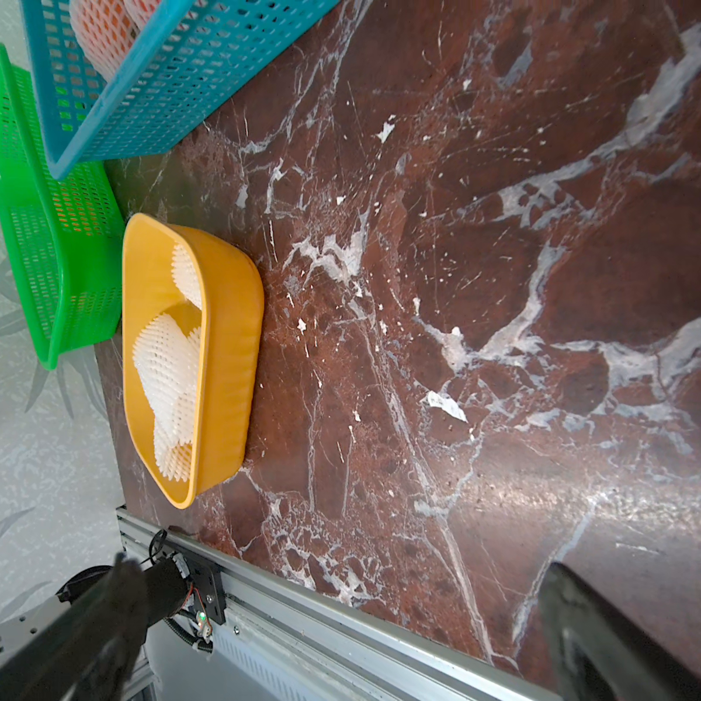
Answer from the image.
If you cut the photo in half but wanted to keep the part of the yellow tray at [232, 293], which half would you throw away, left or right?
right

For someone facing the lens head-on, which arm, right or left, could reach the yellow tray at [232, 293] without crossing their body?
right

